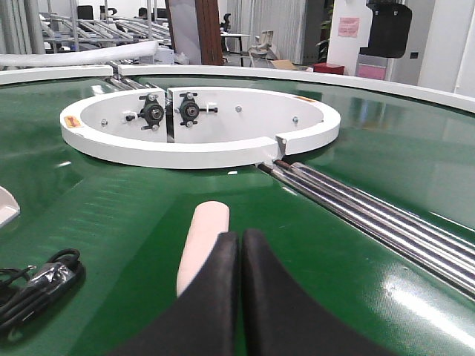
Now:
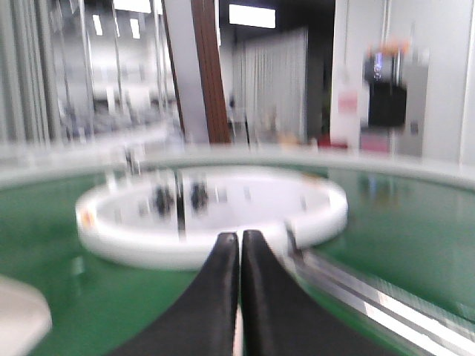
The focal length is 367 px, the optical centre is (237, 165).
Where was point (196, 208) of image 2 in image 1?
[185, 118]
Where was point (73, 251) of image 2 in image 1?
[59, 150]
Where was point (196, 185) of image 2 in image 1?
[185, 97]
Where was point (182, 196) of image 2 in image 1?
[171, 106]
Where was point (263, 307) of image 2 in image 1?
on the gripper
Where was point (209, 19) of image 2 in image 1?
out of view
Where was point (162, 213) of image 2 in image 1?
[150, 123]
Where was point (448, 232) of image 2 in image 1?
[434, 151]
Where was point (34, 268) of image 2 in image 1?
[19, 163]
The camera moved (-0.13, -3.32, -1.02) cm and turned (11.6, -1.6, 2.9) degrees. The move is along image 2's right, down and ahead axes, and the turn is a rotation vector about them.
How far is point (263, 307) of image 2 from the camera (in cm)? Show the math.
In image 1: it moves with the camera, so can't triangulate
Estimated depth ≈ 7.8 cm
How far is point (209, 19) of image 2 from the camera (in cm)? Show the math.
In image 1: out of view, so can't triangulate
Estimated depth ≈ 202.3 cm
